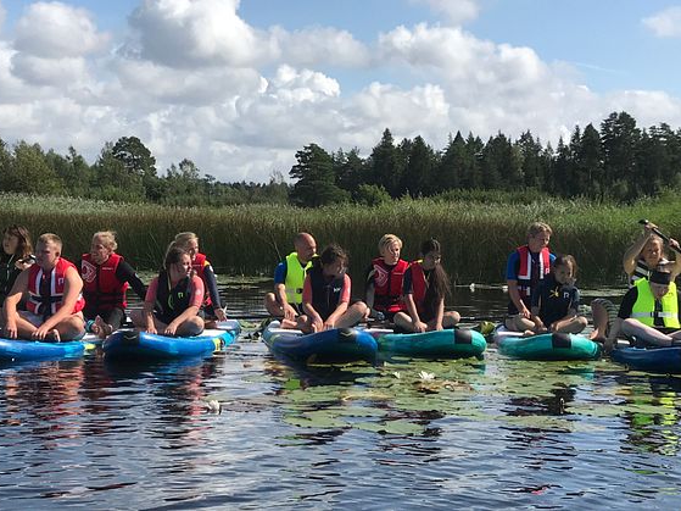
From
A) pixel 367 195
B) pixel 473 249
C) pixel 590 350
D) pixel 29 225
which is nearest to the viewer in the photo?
pixel 590 350

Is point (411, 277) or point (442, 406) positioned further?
point (411, 277)

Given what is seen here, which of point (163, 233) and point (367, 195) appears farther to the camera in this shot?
point (367, 195)

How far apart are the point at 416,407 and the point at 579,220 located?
56.1ft

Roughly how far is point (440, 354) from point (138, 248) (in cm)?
1445

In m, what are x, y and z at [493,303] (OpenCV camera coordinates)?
(2.74, 0.85, 18.36)

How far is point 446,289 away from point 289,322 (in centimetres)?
187

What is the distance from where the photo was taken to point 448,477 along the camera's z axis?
20.1ft

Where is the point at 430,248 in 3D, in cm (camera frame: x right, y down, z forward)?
(101, -8, 1155)

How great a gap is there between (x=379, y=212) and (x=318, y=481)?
1831cm

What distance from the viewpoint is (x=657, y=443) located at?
7156mm

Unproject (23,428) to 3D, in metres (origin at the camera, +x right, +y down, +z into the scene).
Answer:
(-2.29, 1.25, 7.29)

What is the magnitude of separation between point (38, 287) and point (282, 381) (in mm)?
3201

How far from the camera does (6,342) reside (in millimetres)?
10402

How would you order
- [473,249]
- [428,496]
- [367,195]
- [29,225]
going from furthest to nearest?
[367,195], [29,225], [473,249], [428,496]

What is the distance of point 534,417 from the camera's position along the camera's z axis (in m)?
7.93

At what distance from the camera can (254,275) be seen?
23252 millimetres

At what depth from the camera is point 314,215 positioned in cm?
2509

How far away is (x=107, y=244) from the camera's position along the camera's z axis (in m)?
11.7

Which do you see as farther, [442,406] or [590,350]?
[590,350]

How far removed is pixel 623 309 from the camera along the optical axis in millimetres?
10973

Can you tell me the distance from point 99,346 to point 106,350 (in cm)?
101

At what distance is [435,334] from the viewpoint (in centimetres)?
1098
